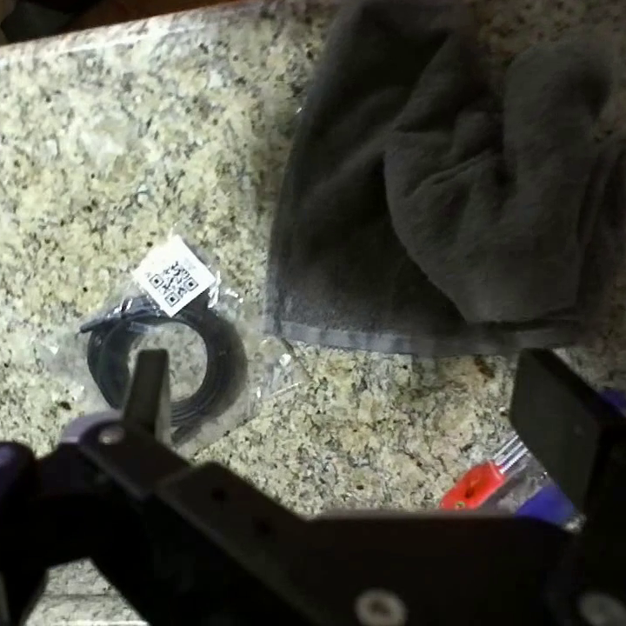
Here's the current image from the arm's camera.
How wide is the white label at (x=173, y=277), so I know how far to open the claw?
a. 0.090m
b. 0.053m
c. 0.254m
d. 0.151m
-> b
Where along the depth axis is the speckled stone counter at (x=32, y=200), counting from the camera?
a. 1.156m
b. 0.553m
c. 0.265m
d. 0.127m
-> b
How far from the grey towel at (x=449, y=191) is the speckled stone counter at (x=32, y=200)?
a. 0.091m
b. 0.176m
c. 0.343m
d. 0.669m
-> c
